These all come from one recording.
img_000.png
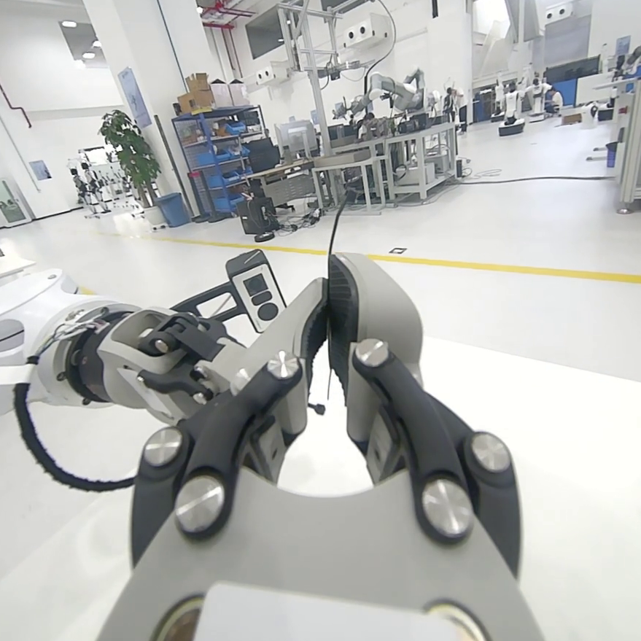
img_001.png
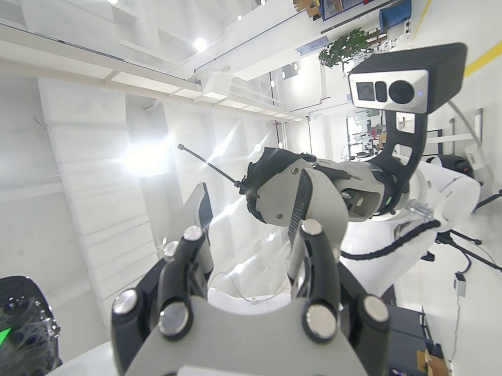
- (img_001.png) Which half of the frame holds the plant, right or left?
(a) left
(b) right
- (b)
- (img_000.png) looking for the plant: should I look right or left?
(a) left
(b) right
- (a)
